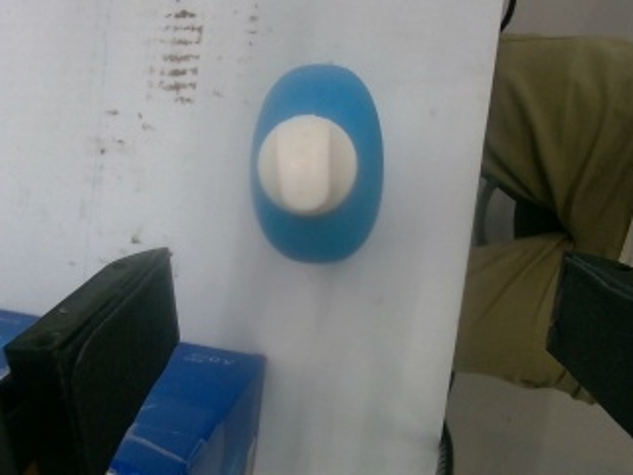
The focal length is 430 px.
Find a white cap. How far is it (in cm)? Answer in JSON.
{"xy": [307, 153], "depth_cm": 13.2}
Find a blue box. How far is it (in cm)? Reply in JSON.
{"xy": [190, 434], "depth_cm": 21.1}
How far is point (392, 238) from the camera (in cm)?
32.5
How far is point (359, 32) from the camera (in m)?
0.32
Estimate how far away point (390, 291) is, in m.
0.33
